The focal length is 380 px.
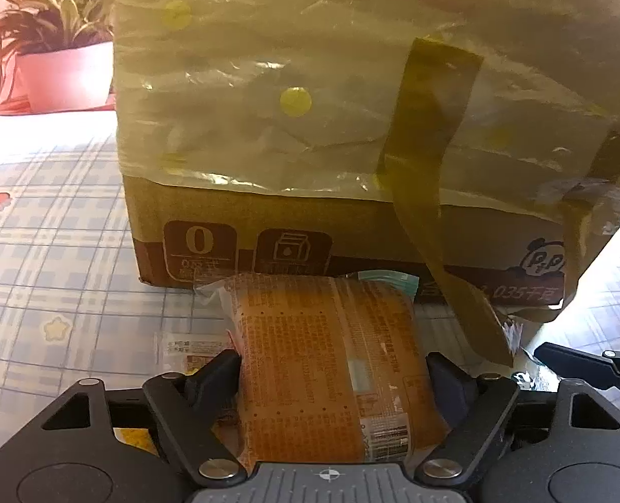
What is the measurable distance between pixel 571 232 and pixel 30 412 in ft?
0.939

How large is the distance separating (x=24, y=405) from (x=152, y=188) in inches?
4.77

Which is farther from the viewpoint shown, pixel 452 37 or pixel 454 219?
pixel 454 219

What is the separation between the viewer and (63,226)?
21.4cm

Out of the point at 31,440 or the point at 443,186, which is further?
the point at 443,186

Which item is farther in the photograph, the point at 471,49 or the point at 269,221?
the point at 269,221

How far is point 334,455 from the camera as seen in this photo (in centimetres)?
10.4

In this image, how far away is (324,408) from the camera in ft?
0.361

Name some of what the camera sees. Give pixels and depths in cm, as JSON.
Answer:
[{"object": "potted plant", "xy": [53, 52], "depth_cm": 32.7}, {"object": "flat small packet", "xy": [190, 348], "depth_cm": 17.4}, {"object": "orange-brown packaged bread snack", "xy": [327, 371], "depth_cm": 11.8}, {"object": "blue checked cloth", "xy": [33, 255], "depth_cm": 19.2}, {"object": "cardboard box", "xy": [337, 77], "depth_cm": 11.8}]

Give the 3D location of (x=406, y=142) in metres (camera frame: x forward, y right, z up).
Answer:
(0.137, 0.036, 0.042)

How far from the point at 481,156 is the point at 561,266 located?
0.120 metres

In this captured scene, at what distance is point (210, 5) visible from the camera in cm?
9.7

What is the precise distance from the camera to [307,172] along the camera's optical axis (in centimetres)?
14.4

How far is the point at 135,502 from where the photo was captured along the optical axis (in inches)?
1.88

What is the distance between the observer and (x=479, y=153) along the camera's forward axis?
14.2 cm

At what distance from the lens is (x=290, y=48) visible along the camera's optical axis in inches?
4.34

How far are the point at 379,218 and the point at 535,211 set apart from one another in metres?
0.084

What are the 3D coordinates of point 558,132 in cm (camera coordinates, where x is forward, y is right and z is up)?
(13.4, 10.8, 5.4)
